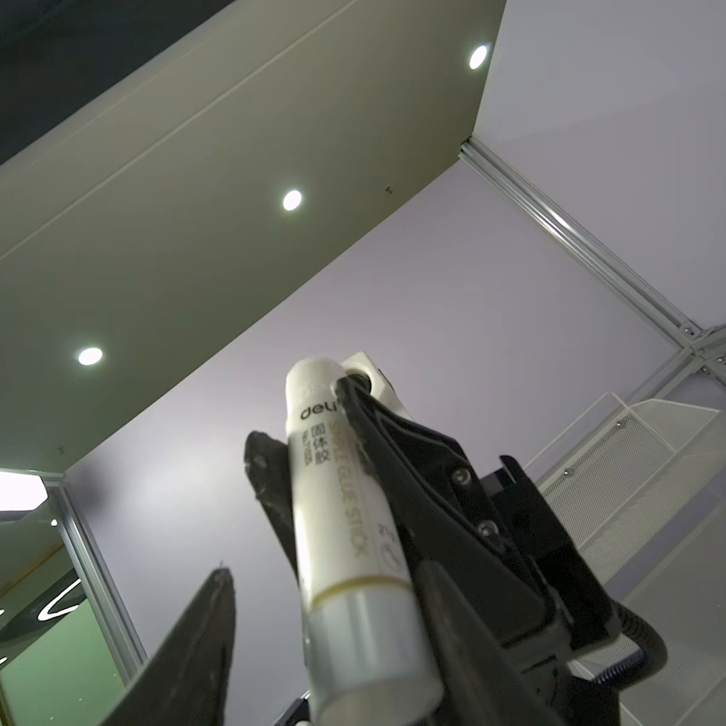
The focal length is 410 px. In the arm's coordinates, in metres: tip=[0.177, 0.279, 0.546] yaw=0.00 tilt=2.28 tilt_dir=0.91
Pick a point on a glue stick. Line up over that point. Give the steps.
Glue stick: at (344, 535)
Going straight down, the gripper lands at: (323, 586)
Error right in the picture ≈ 0.009 m
Error up in the picture ≈ -0.014 m, after correcting for the viewing angle (in raw pixels, the point is above the landing spot)
Picture right, in the arm's axes = (cos(yaw), sin(yaw)) = (cos(0.00), sin(0.00)) = (1.000, 0.000)
Picture up, in the arm's axes = (-sin(yaw), cos(yaw)) = (0.000, 1.000)
Move = error right × picture right + error up × picture up = 0.009 × (1.000, 0.000) + (-0.014) × (0.000, 1.000) = (0.009, -0.014) m
New position = tip + move = (0.177, 0.279) + (0.009, -0.014) = (0.186, 0.265) m
Length of the move = √(0.009² + (-0.014)²) = 0.017 m
Lined up already (within 0.02 m)? 0.017 < 0.02, so yes
